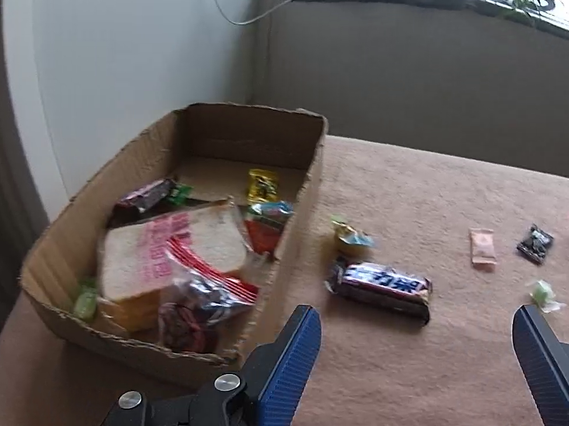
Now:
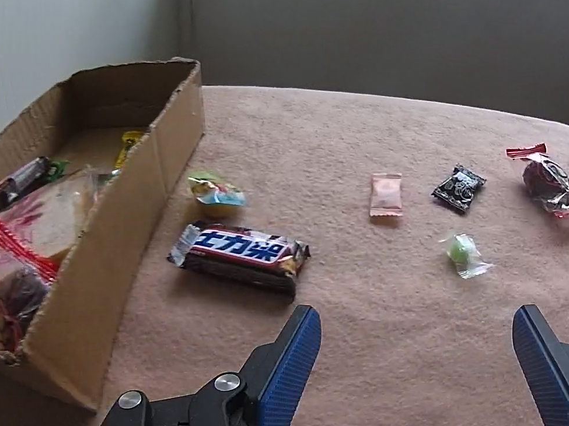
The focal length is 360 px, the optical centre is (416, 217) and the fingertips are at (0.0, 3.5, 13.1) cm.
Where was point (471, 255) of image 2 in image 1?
[548, 296]
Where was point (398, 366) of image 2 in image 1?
[503, 372]
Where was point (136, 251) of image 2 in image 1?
[287, 277]
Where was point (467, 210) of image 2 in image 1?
[542, 261]
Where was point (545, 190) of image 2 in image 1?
out of view
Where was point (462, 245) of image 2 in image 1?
[543, 288]
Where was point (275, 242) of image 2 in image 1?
[411, 278]
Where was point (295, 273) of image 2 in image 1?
[428, 303]
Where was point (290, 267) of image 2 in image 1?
[426, 298]
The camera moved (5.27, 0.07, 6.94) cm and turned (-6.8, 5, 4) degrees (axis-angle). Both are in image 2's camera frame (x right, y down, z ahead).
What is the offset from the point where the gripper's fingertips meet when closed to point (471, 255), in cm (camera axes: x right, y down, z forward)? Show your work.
Match in image 1: (548, 296)
Lens distortion: too large to triangulate
Estimated depth ≈ 21.9 cm
Right of the camera = (x - centre x) × depth / focal length = (471 - 416) × 21.9 / 360 = 3.3 cm
Down from the camera = (y - centre y) × depth / focal length = (255 - 217) × 21.9 / 360 = 2.3 cm
From the fingertips = (right, down, depth) - fingertips = (3.3, 2.3, 21.9) - (0.0, 3.5, 13.1) = (3.3, -1.2, 8.8) cm
Between the fingers? no
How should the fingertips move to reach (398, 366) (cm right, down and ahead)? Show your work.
Match in image 1: (503, 372)
Lens distortion: too large to triangulate
Estimated depth ≈ 16.4 cm
Right of the camera ≈ -0.9 cm
Down from the camera ≈ 7.2 cm
From the fingertips = (right, down, depth) - fingertips = (-0.9, 7.2, 16.4) - (0.0, 3.5, 13.1) = (-0.9, 3.7, 3.3) cm
Between the fingers? no
